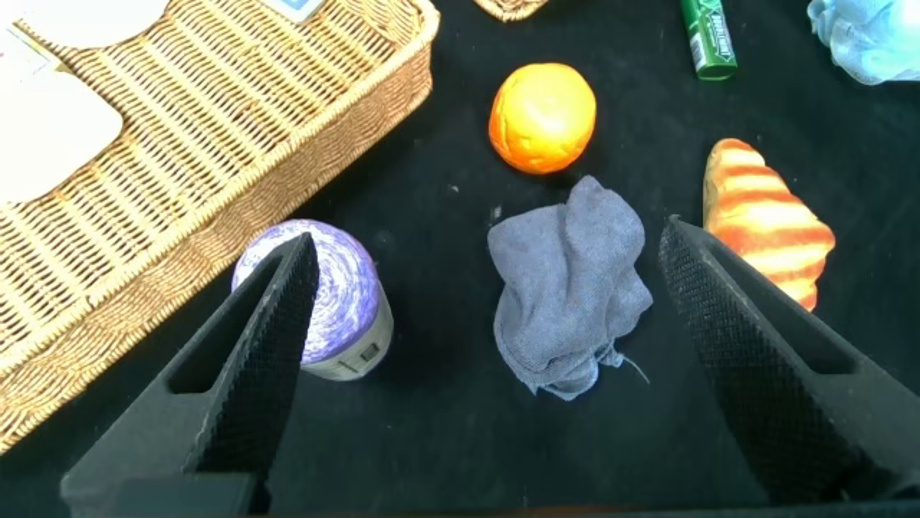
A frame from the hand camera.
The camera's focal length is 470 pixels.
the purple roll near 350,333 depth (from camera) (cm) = 19
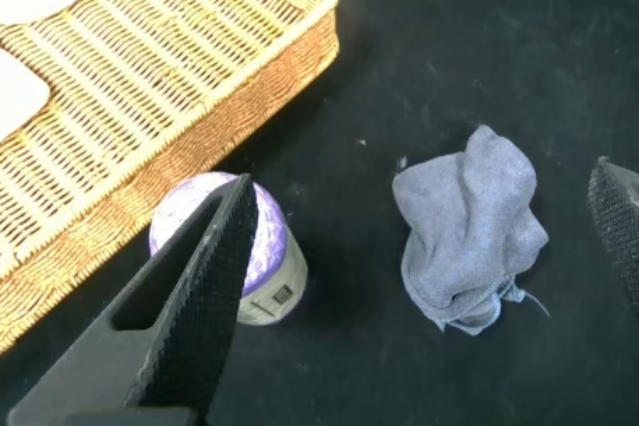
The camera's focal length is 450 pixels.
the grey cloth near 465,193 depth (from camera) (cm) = 29
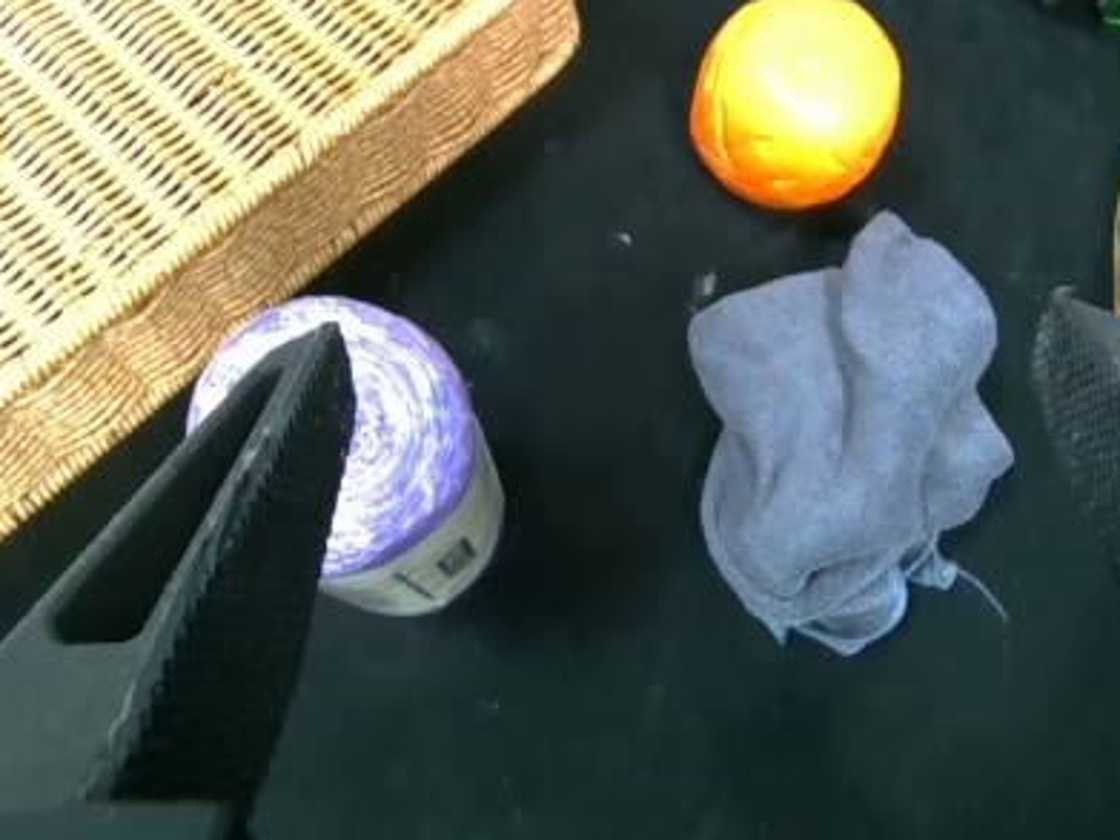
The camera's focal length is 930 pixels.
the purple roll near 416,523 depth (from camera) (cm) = 20
